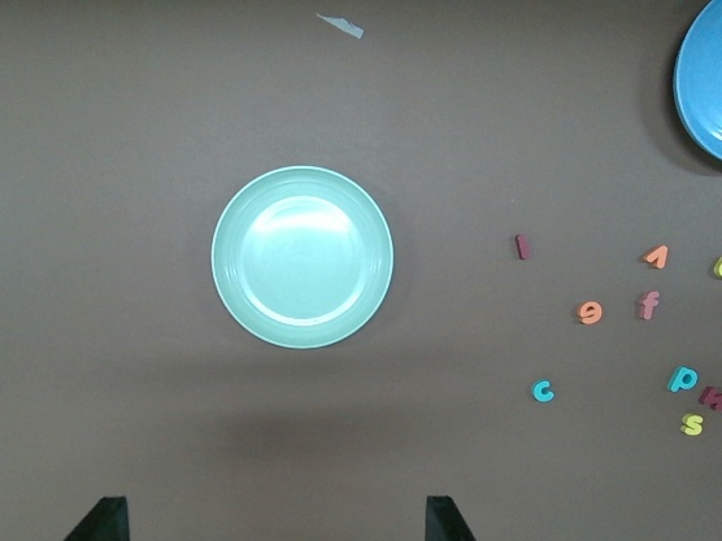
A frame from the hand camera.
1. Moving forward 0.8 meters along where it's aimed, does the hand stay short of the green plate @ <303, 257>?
No
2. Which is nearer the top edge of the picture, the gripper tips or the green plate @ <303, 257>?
The green plate @ <303, 257>
